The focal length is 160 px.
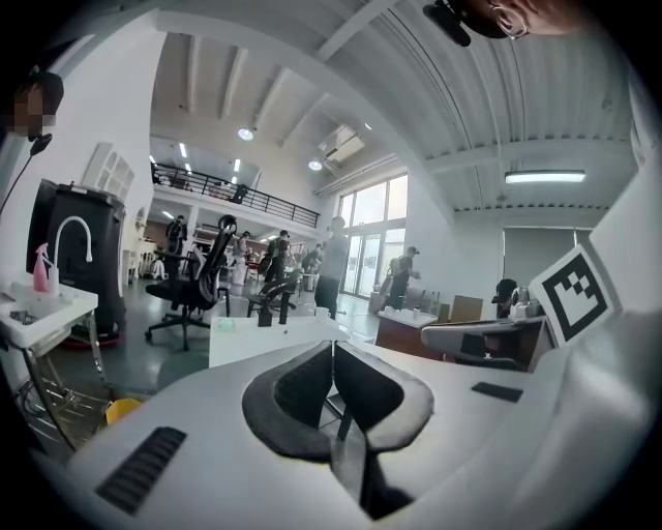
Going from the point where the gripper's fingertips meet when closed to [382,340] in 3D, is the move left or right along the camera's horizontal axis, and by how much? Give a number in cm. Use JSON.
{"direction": "right", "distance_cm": 49.0}

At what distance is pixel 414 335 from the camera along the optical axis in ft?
3.826

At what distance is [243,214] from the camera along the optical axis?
5.370 meters

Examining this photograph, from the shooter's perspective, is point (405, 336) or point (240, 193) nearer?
point (405, 336)

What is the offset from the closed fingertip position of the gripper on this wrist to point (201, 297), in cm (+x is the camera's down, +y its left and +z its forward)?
(20.3, 102.4, 87.9)

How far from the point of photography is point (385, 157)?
4.266m

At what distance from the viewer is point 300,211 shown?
6.813 m

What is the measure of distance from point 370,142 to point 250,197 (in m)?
4.943

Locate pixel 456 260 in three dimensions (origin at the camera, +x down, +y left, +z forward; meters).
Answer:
(-0.097, -2.786, 2.945)

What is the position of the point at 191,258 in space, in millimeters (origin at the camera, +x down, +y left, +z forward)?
(-67, 1472, 1312)

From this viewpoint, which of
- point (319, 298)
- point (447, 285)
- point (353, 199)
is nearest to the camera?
point (319, 298)

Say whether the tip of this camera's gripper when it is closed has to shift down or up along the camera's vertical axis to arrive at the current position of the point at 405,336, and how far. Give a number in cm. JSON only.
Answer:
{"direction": "down", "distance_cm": 58.4}

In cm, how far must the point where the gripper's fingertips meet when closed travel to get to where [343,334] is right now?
76.6

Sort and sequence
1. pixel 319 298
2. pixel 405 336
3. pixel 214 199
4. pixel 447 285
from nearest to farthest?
1. pixel 405 336
2. pixel 319 298
3. pixel 447 285
4. pixel 214 199

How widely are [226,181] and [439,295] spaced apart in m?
7.676

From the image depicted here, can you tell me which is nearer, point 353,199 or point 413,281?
point 413,281

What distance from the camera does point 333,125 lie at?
4310 mm

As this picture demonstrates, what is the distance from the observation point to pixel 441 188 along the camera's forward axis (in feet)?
7.294

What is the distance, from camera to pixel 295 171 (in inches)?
243.07

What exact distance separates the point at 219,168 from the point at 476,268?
8.467 m

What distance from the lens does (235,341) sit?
0.496 meters

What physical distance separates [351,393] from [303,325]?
0.819 meters

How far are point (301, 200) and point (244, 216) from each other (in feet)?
8.592

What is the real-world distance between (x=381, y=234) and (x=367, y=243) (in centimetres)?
64.5

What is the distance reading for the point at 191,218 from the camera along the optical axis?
4.250 metres

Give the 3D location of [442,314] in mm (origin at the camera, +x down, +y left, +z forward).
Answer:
(1109, -2461, 2978)

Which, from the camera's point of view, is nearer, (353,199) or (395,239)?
(395,239)
